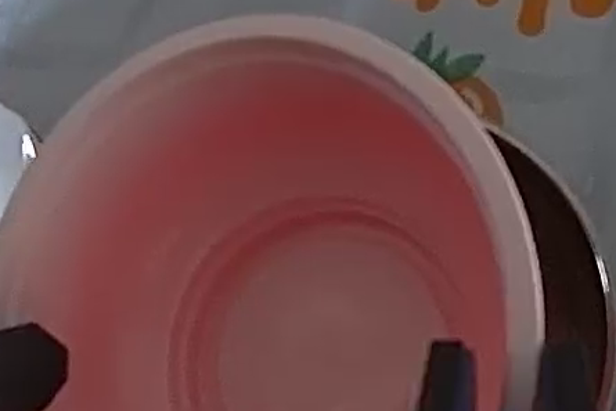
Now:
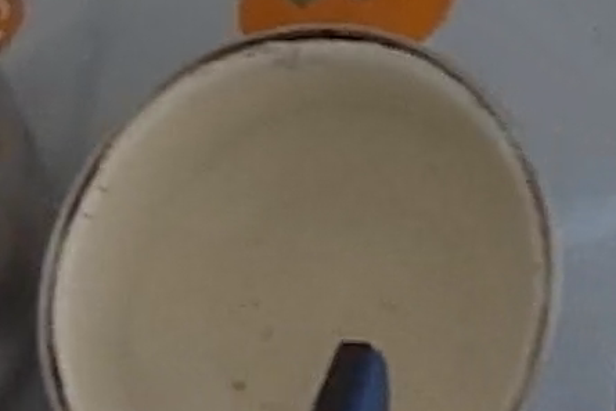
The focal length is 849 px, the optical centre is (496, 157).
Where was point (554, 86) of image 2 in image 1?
out of view
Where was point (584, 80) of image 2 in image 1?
out of view
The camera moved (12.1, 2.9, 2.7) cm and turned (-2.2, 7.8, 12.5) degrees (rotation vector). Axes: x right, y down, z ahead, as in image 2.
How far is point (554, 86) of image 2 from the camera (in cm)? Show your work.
In image 1: out of view, so can't triangulate
Estimated depth ≈ 21.2 cm
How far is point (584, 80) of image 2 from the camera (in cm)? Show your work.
In image 1: out of view, so can't triangulate
Estimated depth ≈ 21.2 cm
